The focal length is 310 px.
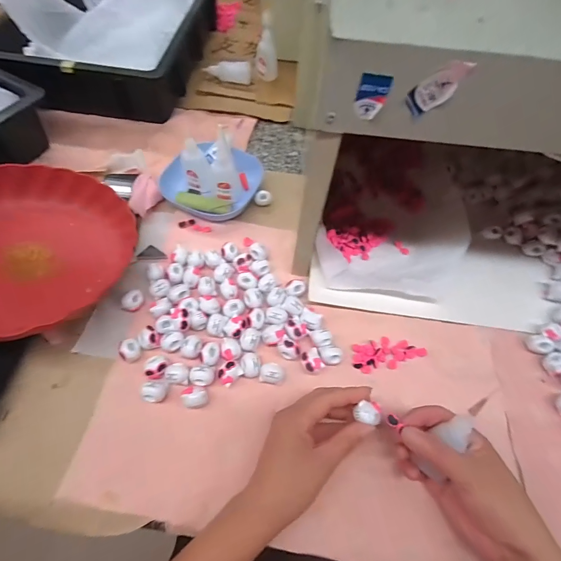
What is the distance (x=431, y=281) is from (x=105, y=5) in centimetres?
84.5

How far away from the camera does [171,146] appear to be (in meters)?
0.525

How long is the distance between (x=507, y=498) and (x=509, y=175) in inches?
16.89

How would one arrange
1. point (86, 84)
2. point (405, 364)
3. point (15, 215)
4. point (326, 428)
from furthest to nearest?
point (86, 84) > point (15, 215) > point (405, 364) > point (326, 428)

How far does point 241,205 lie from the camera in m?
0.465

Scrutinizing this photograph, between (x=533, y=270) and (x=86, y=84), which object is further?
(x=86, y=84)

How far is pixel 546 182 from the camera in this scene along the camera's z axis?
45.0cm

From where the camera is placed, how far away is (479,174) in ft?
1.603

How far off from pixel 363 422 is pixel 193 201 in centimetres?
36.3

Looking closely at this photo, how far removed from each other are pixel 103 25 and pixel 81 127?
0.253 m

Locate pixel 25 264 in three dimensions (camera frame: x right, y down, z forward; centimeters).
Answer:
(-30.9, -1.9, 38.1)

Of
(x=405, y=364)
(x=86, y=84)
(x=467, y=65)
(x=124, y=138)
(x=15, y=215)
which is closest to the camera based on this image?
(x=467, y=65)

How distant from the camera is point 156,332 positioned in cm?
35.7

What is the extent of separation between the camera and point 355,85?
205 millimetres

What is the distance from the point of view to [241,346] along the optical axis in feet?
1.174

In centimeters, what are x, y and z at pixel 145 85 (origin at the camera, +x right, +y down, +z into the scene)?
(-22.0, -31.6, 51.1)

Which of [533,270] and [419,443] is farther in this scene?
[533,270]

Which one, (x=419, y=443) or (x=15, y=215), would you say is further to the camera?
(x=15, y=215)

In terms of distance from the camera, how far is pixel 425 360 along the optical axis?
14.41 inches

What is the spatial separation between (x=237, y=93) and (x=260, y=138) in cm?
14.0

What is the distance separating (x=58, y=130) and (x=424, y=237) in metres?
0.643

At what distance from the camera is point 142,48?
0.631 m

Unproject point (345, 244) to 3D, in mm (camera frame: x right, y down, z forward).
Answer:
(86, -48, 415)
